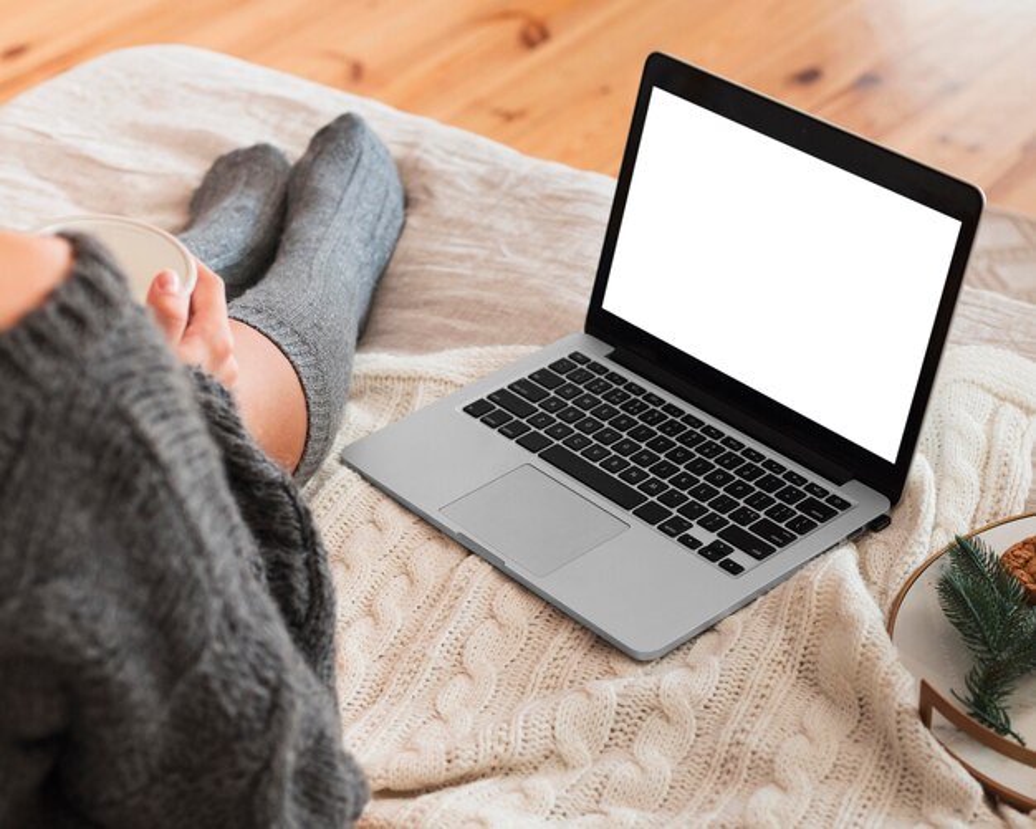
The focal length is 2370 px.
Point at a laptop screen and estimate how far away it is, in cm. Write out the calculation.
Pixel: (781, 270)
Endpoints: (636, 164), (917, 373)
Size in the image = sqrt((917 - 636)^2 + (373 - 164)^2) = 350 px
Physical size: about 23.9 cm
Distance from the camera = focal length * physical size / size in the image = 2370 * 23.9 / 350 = 161.8 cm
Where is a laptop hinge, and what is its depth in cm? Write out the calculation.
Pixel: (733, 417)
Endpoints: (613, 351), (849, 480)
Size in the image = sqrt((849 - 613)^2 + (480 - 351)^2) = 269 px
Physical size: about 18.7 cm
Distance from the camera = focal length * physical size / size in the image = 2370 * 18.7 / 269 = 164.8 cm
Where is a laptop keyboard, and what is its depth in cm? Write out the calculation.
Pixel: (659, 460)
Endpoints: (503, 388), (808, 533)
Size in the image = sqrt((808 - 503)^2 + (533 - 388)^2) = 338 px
Physical size: about 23.1 cm
Distance from the camera = focal length * physical size / size in the image = 2370 * 23.1 / 338 = 162.0 cm
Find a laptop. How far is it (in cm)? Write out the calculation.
Pixel: (705, 371)
Endpoints: (517, 579), (899, 158)
Size in the image = sqrt((899 - 517)^2 + (579 - 158)^2) = 568 px
Physical size: about 38.7 cm
Distance from the camera = focal length * physical size / size in the image = 2370 * 38.7 / 568 = 161.5 cm
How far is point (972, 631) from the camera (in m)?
1.440
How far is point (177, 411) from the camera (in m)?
1.128
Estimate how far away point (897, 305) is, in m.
1.553
